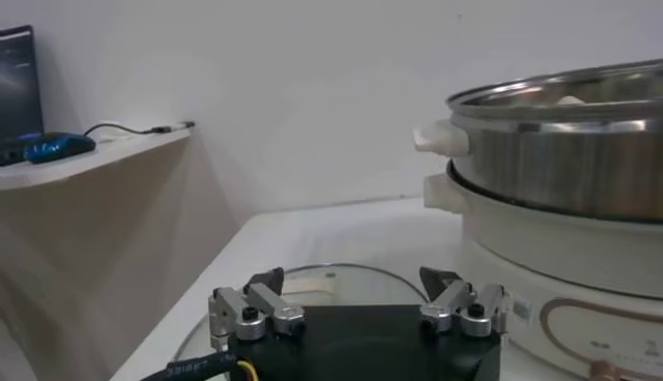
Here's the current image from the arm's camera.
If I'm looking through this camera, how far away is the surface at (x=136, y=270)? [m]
Maybe 0.850 m.
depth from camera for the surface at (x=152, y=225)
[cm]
Somewhere near 80.0 cm.
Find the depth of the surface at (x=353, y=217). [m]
Around 0.649 m.
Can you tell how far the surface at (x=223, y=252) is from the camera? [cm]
60.2 cm, roughly.
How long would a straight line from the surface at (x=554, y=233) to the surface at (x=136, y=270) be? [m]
I'd say 0.910 m.
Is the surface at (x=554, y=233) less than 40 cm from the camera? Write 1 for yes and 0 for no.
1
